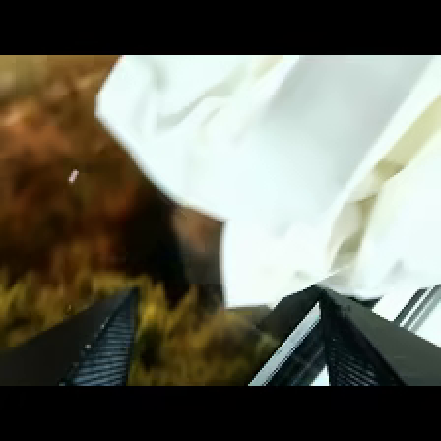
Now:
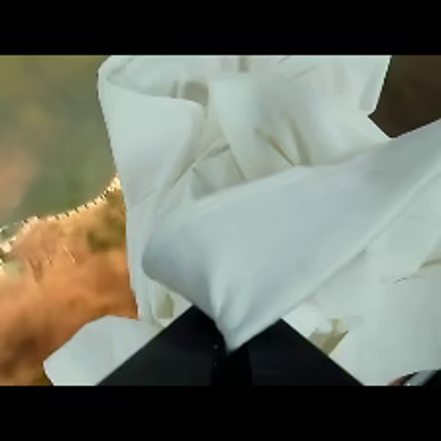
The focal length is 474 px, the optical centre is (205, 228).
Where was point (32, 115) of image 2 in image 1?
out of view
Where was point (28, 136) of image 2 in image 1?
out of view
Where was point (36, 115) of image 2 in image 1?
out of view
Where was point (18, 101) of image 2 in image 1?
out of view
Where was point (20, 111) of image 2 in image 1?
out of view
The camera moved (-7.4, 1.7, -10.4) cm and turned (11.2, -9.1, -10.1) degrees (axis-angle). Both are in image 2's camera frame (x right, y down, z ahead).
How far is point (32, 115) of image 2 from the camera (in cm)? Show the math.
Match in image 1: out of view, so can't triangulate
Depth ≈ 44.5 cm
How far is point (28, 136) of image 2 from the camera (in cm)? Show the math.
Match in image 1: out of view, so can't triangulate
Depth ≈ 44.2 cm
